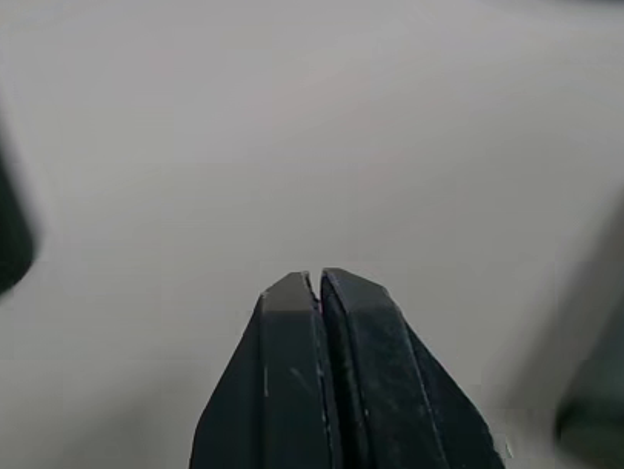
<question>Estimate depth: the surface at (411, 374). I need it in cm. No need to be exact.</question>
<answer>Looks like 7 centimeters.</answer>
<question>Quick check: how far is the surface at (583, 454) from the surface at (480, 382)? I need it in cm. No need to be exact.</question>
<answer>Best guess: 3 centimeters.</answer>
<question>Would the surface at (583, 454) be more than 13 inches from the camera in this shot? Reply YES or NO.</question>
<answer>NO.</answer>
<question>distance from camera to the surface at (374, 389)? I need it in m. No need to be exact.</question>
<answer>Approximately 0.07 meters.</answer>
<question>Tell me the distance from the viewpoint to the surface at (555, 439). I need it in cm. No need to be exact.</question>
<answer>Depth: 17 centimeters.</answer>
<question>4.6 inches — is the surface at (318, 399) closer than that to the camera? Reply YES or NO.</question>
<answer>YES.</answer>
